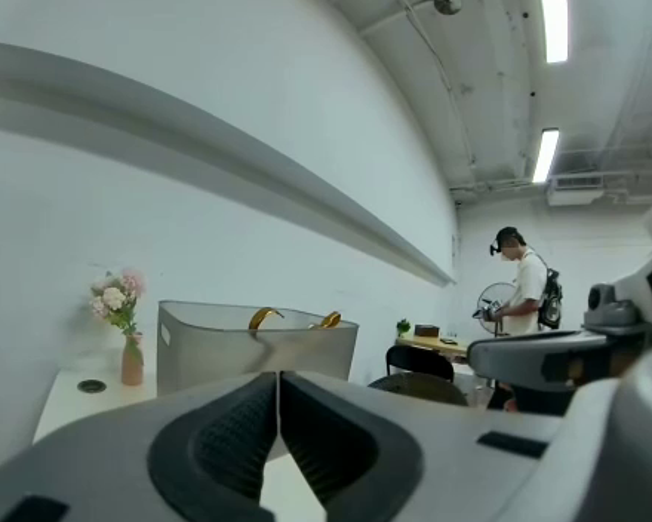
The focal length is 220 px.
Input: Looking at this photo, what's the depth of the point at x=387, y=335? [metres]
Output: 1.815m
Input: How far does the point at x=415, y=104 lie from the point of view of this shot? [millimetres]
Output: 2210mm
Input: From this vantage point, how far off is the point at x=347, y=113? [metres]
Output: 1.060m
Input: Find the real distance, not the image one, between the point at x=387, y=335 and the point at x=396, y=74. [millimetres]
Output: 2431mm
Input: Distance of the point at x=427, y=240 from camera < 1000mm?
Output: nope
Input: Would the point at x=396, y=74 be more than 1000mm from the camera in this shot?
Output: yep
